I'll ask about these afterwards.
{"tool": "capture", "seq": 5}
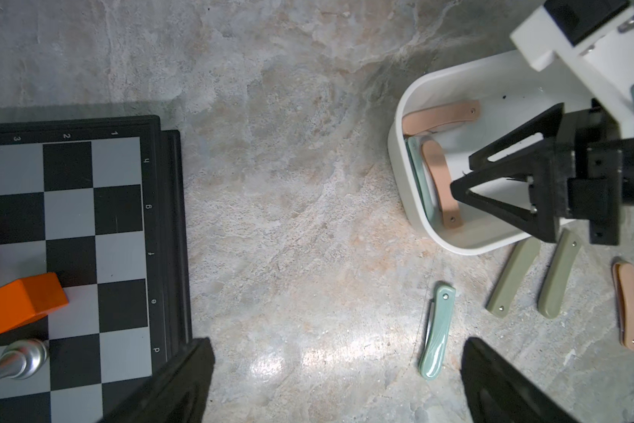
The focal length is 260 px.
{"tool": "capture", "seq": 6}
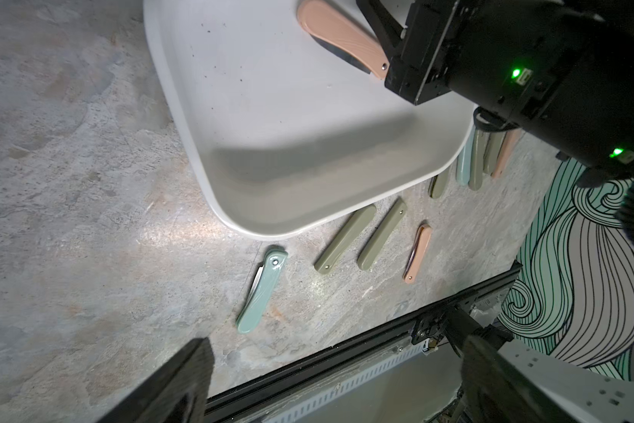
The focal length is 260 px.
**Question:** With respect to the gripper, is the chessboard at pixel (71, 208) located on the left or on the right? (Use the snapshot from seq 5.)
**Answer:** Left

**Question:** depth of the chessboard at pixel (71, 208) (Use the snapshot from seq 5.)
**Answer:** 22.3 centimetres

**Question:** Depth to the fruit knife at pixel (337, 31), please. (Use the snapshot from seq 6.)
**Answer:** 20.1 centimetres

